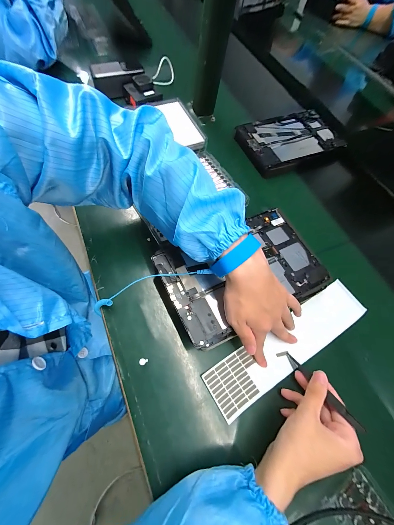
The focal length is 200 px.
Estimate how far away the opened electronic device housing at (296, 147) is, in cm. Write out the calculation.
Opposite edges: (235, 128), (344, 146)
Physical span ≈ 27.3 cm
Span in pixels = √((344 − 235)² + (146 − 128)²) = 110 px
Distance from the camera = focal length × physical span ÷ span in pixels = 200 × 27.3 ÷ 110 = 49.6 cm
